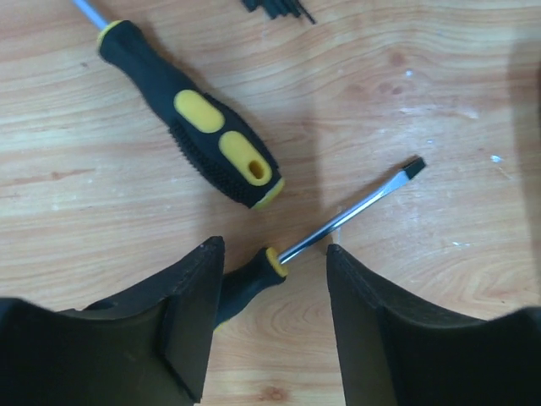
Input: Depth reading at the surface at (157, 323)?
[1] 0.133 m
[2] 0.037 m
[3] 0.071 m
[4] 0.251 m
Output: [3] 0.071 m
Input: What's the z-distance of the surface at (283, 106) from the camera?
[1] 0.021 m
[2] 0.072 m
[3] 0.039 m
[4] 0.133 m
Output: [4] 0.133 m
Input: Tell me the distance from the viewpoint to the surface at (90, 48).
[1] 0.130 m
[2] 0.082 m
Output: [1] 0.130 m
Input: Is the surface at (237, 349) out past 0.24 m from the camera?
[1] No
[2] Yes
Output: [1] No
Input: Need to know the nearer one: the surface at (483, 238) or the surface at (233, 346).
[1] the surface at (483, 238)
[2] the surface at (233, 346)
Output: [1] the surface at (483, 238)
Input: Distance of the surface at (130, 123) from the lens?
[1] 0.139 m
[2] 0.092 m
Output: [1] 0.139 m
